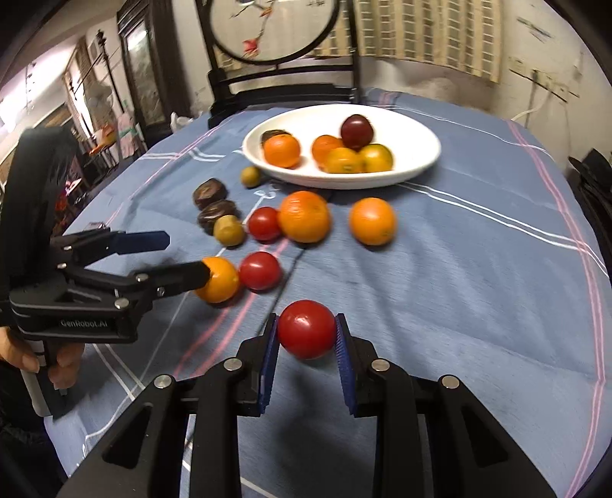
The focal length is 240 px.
<question>If the camera swivels sideways, in which direction, left or right, does the white oval plate located at 421,130 get centred before it is lost?</question>
<answer>right</answer>
<question>Relative to the white oval plate located at 421,130, is steering to the right a move toward or away from it?</question>
<answer>toward</answer>
